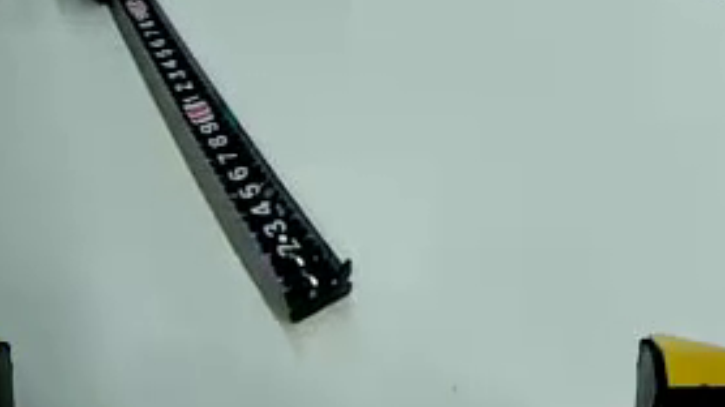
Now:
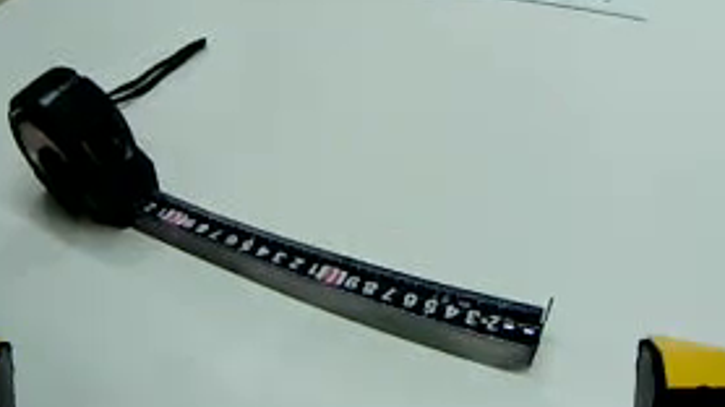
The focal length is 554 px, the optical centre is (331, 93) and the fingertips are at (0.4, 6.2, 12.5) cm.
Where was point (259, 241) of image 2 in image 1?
[176, 53]
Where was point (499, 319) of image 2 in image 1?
[297, 247]
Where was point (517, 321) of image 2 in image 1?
[309, 263]
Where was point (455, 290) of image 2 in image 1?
[282, 190]
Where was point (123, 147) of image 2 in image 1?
out of view
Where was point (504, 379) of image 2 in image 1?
[269, 318]
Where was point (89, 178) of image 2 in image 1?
out of view
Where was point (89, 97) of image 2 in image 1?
out of view
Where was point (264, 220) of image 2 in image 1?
[205, 44]
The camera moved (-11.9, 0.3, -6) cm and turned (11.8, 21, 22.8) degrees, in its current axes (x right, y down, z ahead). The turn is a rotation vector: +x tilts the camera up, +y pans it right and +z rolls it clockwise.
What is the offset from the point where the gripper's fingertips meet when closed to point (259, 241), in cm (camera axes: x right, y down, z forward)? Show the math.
Match in image 1: (176, 53)
Lens distortion: small
Without the rotation = (176, 53) rotated by (-11.8, -21, -22.8) degrees = (-61, 294)
Shift in x = -61 - 259 = -320 px
Pixels from centre = -61 - 331 = -392 px
Depth = (focal length · move right - pixels from centre · move ahead) / shift = (554 · (-11.9) - (-392) · (-6)) / (-320) = (-6592.6 - 2352) / (-320) = -8944.6 / (-320) = 28.0 cm
Right of the camera ≈ -3.7 cm
Down from the camera ≈ 7.7 cm
Offset = (right, down, depth) - fingertips = (-3.7, 7.7, 28.0) - (0.4, 6.2, 12.5) = (-4.1, 1.5, 15.5) cm
Between the fingers? no
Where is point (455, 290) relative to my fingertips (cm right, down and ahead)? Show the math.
Match in image 1: (282, 190)
Lens distortion: significant, but it mostly cancels in the depth
Without the rotation = (282, 190) rotated by (-11.8, -21, -22.8) degrees = (131, 386)
Shift in x = 131 - 455 = -324 px
Pixels from centre = 131 - 331 = -200 px
Depth = (focal length · move right - pixels from centre · move ahead) / shift = (554 · (-11.9) - (-200) · (-6)) / (-324) = (-6592.6 - 1200) / (-324) = -7792.6 / (-324) = 24.1 cm
Right of the camera ≈ 5.7 cm
Down from the camera ≈ 9.1 cm
Offset = (right, down, depth) - fingertips = (5.7, 9.1, 24.1) - (0.4, 6.2, 12.5) = (5.3, 2.9, 11.6) cm
Between the fingers? no
